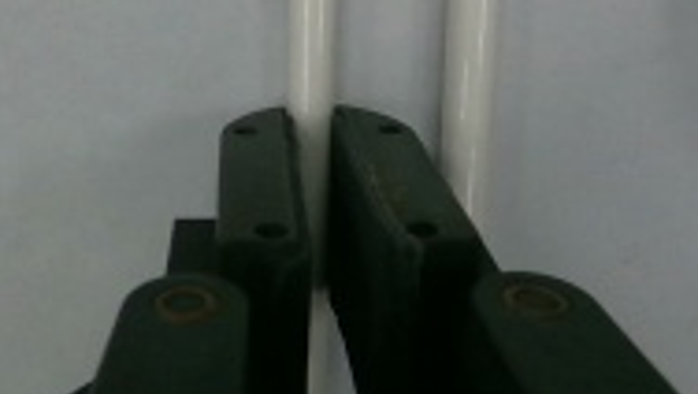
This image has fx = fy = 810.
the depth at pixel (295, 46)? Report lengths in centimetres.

approx. 10.2 cm

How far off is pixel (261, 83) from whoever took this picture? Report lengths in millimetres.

approx. 103 mm

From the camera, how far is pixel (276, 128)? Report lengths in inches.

approx. 3.6 in

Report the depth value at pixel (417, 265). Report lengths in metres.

approx. 0.074 m

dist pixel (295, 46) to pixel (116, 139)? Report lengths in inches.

approx. 1.0 in

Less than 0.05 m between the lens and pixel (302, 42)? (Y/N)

N

